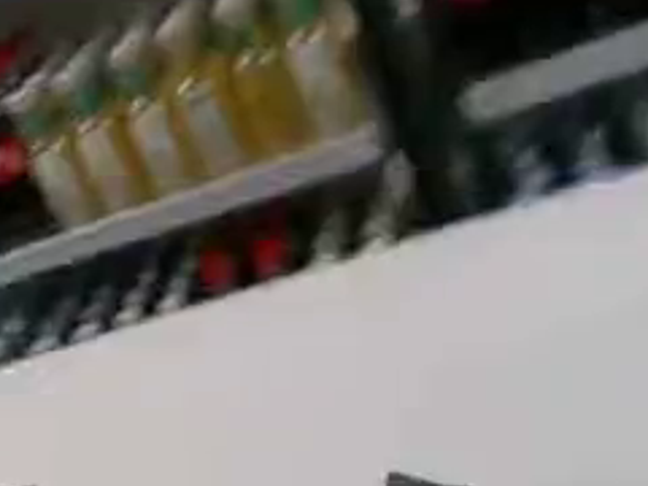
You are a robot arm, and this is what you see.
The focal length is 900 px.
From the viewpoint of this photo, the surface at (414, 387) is 44.0 cm away.
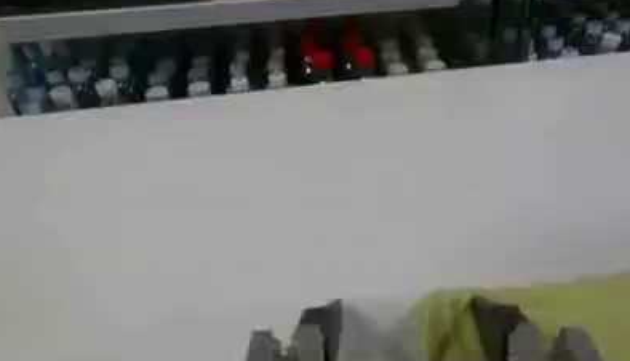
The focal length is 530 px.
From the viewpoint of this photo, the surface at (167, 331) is 23.8 cm away.
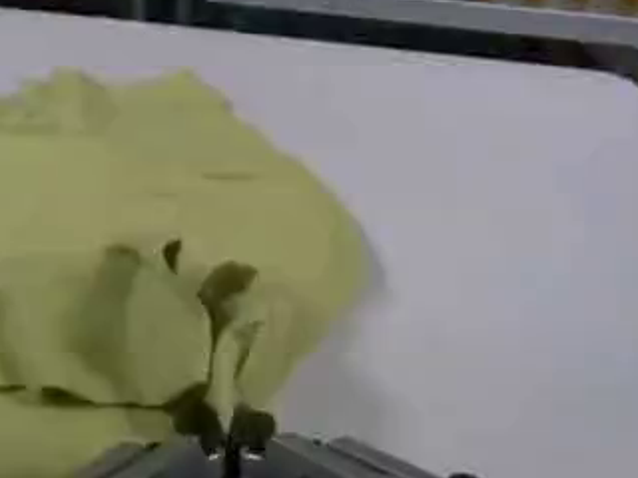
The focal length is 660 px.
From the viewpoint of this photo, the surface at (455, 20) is 111.4 cm away.
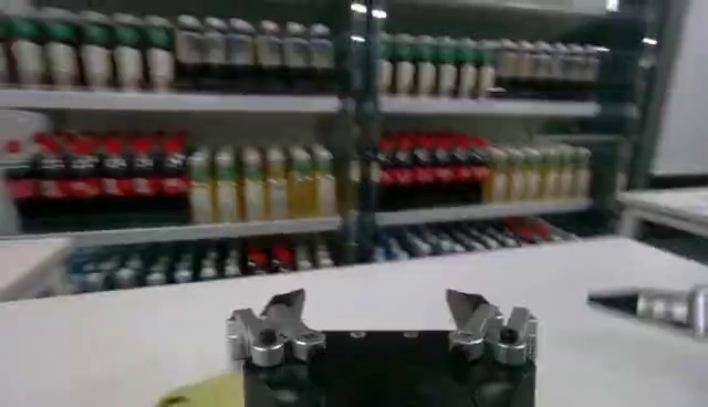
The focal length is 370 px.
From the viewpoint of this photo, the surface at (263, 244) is 122.1 cm away.
